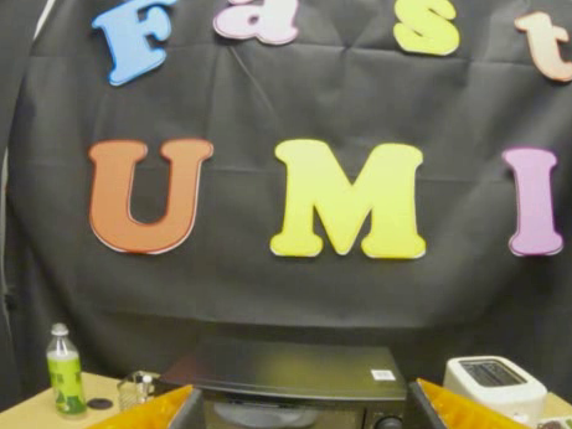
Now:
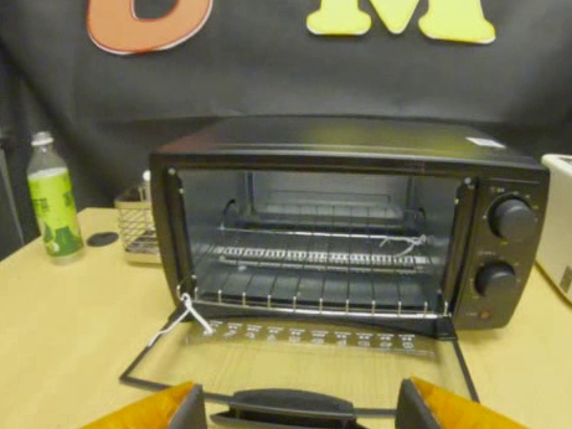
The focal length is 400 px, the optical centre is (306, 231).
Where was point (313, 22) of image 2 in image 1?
[275, 245]
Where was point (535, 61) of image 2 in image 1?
[458, 268]
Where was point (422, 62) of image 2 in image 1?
[362, 279]
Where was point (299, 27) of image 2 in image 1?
[264, 248]
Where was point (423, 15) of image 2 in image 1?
[366, 236]
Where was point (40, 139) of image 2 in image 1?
[57, 329]
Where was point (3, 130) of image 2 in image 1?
[8, 287]
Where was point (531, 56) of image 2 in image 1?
[455, 264]
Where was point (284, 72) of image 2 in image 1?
[251, 286]
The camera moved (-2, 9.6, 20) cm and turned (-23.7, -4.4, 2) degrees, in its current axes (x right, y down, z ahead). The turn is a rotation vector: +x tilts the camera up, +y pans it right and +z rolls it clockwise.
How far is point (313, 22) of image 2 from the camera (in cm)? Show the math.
Same point in image 1: (275, 245)
Lens distortion: too large to triangulate
Depth ≈ 59.9 cm
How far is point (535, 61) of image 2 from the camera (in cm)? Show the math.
Same point in image 1: (458, 268)
Lens distortion: too large to triangulate
Depth ≈ 57.7 cm
